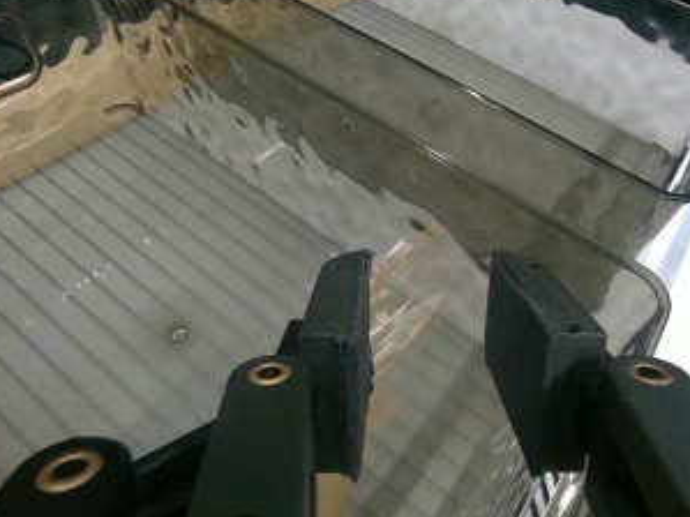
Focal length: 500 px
I want the one farther from the camera, pixel (645, 169) or pixel (17, 192).
Options: pixel (17, 192) | pixel (645, 169)
Answer: pixel (645, 169)
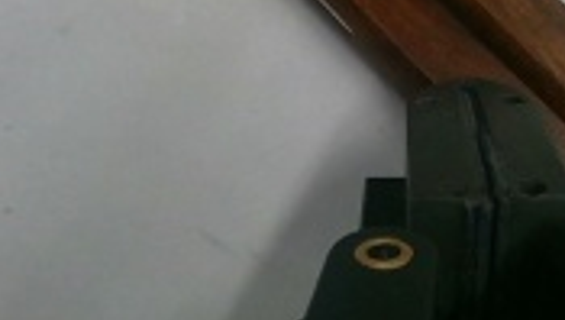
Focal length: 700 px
I want the one farther from the camera, pixel (508, 231) or pixel (224, 218).
Options: pixel (508, 231) | pixel (224, 218)
Answer: pixel (224, 218)
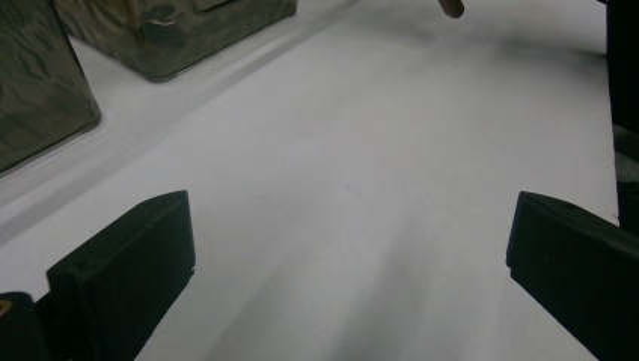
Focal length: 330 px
I want the one farther from the camera, pixel (428, 325) or pixel (520, 98).
Options: pixel (520, 98) | pixel (428, 325)
Answer: pixel (520, 98)
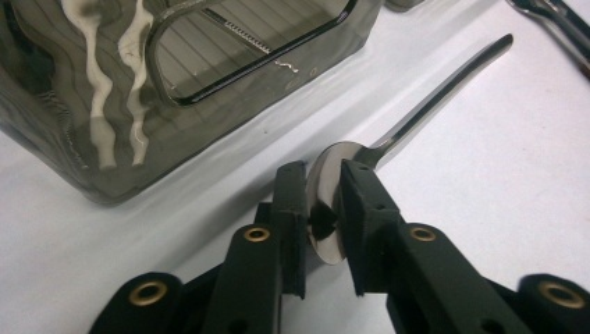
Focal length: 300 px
I want the one farther from the camera, pixel (498, 13) or pixel (224, 49).
Options: pixel (498, 13) | pixel (224, 49)
Answer: pixel (498, 13)
